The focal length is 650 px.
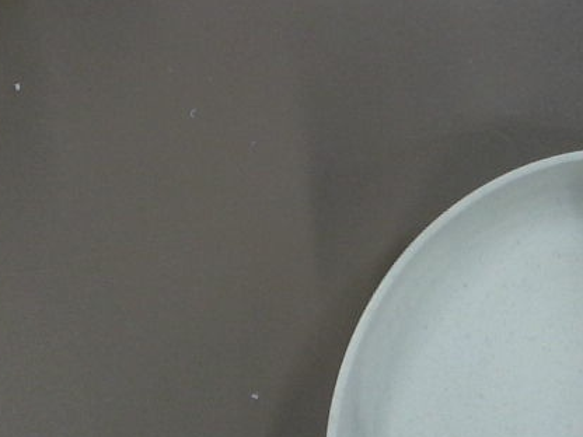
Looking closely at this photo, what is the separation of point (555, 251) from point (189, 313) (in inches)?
5.31

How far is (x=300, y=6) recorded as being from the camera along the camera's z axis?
0.762ft

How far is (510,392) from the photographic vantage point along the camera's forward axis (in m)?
0.240

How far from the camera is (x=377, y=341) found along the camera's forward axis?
0.730 ft

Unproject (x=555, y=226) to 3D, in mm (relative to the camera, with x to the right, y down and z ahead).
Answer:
(97, 3, 239)

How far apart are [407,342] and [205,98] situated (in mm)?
112

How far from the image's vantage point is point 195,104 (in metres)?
0.229

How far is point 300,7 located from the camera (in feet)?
0.762

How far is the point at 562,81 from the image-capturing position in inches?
9.59

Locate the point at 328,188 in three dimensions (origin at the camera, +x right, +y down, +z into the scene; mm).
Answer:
(13, -11, 234)

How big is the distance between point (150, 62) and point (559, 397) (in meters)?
0.191

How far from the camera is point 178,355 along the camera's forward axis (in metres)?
0.229

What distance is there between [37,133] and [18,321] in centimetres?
6.4

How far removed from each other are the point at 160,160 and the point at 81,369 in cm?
7.6

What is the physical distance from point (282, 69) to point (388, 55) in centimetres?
4.0

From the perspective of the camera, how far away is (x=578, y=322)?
243mm

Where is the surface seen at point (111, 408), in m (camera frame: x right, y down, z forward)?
(-0.061, 0.065, 0.227)

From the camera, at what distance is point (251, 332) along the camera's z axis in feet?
0.762
